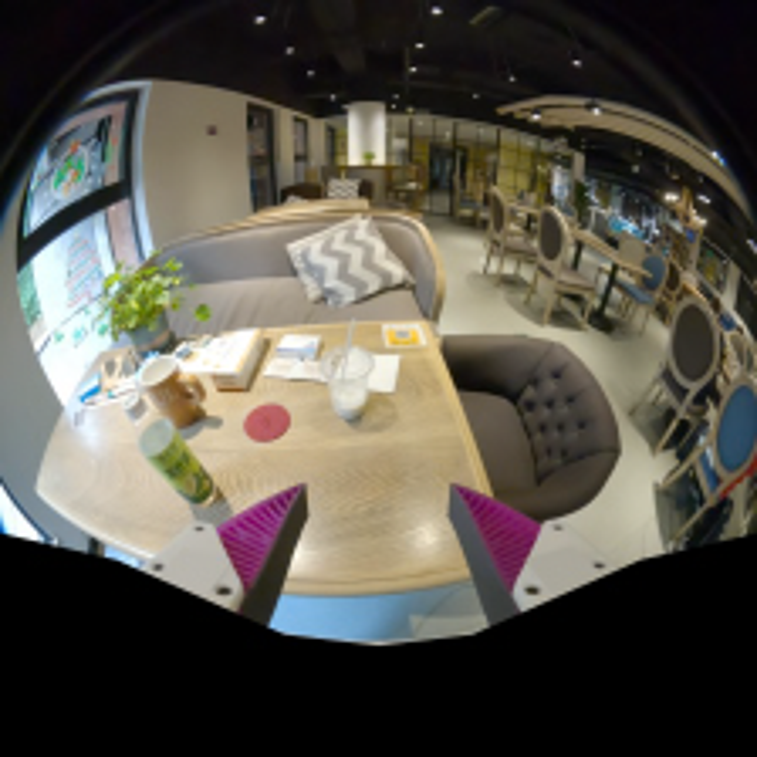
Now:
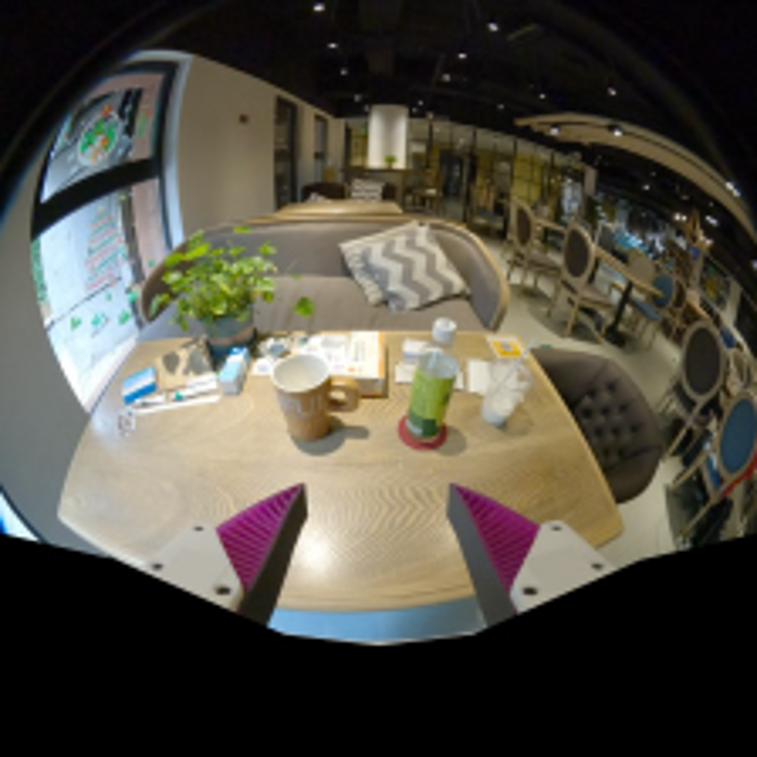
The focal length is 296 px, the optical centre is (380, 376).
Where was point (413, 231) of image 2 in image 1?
[355, 225]
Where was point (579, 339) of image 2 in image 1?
[559, 326]
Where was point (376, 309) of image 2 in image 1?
[315, 305]
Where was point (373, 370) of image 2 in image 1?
[232, 365]
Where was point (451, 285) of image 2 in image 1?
[390, 276]
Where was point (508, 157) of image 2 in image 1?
[494, 146]
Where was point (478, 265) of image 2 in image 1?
[420, 253]
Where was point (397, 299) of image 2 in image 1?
[334, 294]
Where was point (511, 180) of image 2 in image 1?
[498, 170]
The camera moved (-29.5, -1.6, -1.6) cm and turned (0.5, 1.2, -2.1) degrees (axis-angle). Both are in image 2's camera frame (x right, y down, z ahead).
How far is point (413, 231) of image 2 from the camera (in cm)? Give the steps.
In image 1: (355, 225)
Lens distortion: too large to triangulate
Estimated depth ≈ 134.0 cm
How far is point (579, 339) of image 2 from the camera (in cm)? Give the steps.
In image 1: (559, 326)
Lens distortion: too large to triangulate
Estimated depth ≈ 220.0 cm
